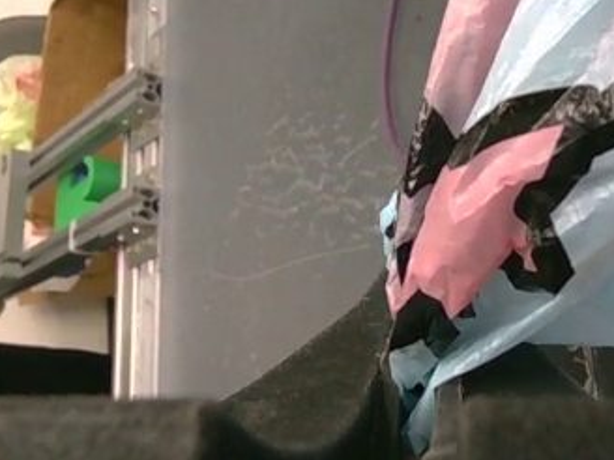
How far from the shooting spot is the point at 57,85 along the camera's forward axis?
1320 millimetres

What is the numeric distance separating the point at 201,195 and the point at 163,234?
0.065m

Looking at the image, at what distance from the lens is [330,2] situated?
2.023ft

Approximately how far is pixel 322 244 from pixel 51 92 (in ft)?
2.835

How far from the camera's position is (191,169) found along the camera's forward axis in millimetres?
748

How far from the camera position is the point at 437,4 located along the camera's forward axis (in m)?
0.513

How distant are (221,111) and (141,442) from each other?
69.7 centimetres

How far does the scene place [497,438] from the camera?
3.3cm

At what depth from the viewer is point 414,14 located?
1.747ft

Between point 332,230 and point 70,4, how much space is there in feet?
3.069

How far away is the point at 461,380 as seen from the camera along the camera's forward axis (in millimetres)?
86

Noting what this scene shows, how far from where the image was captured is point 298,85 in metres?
0.634

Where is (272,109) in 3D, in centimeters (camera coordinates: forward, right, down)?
(65.9, -2.5, -9.6)

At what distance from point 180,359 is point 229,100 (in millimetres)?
220

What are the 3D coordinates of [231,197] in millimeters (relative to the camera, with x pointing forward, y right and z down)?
(687, -58, -28)

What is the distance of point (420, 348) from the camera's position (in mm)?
94

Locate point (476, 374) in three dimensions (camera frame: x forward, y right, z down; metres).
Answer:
(0.086, 0.018, 0.015)

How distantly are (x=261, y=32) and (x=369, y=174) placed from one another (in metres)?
0.208
